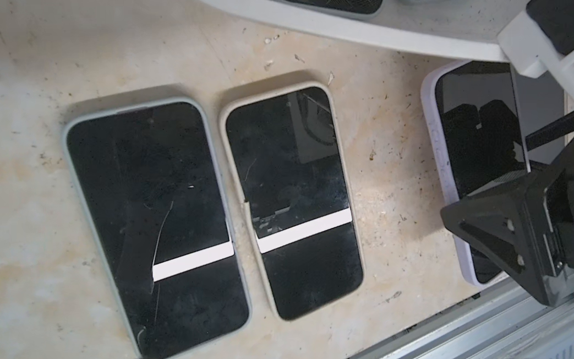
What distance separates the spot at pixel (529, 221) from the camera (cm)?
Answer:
approx. 17.7 cm
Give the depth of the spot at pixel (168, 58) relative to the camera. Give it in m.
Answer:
approx. 0.212 m
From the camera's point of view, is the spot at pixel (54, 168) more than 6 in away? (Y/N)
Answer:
Y
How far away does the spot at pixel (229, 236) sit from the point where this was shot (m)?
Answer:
approx. 0.241 m
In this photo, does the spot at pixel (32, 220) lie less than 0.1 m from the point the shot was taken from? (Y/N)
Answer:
N
